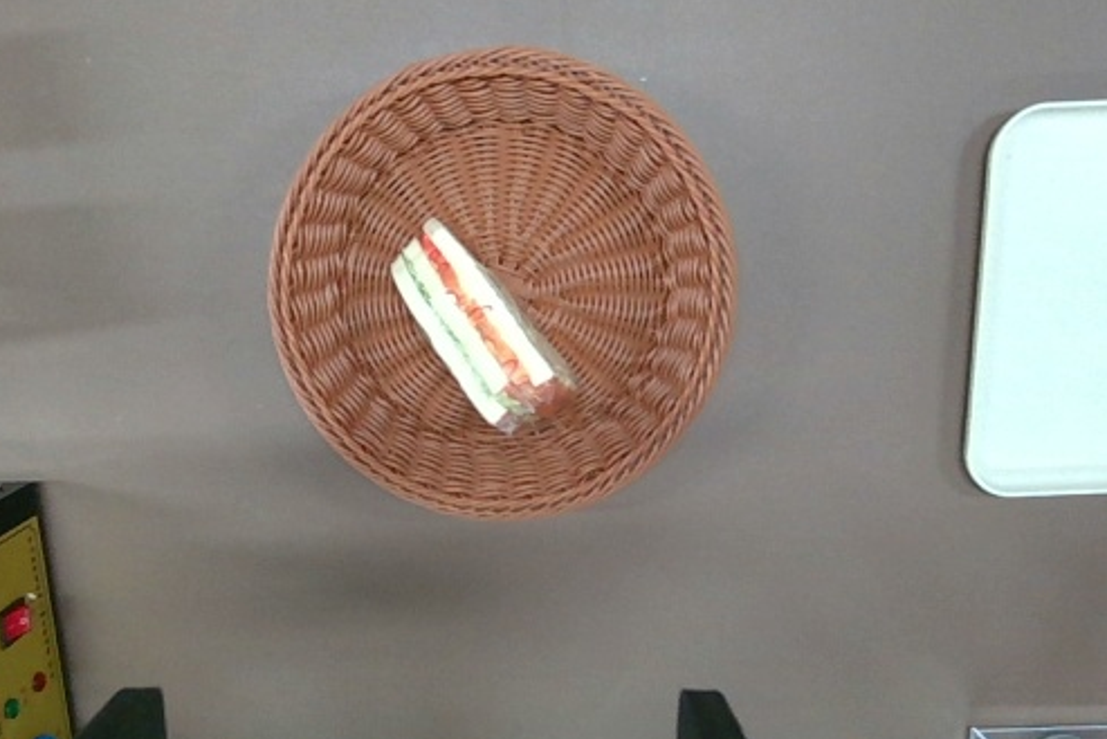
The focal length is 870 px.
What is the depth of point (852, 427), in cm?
61.6
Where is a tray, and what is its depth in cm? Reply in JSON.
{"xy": [1094, 302], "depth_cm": 59.0}
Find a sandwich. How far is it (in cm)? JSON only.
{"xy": [481, 324], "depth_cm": 50.9}
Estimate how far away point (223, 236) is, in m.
0.599
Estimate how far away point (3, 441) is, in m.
0.636
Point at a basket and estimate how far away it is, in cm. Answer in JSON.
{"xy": [355, 369], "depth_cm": 59.9}
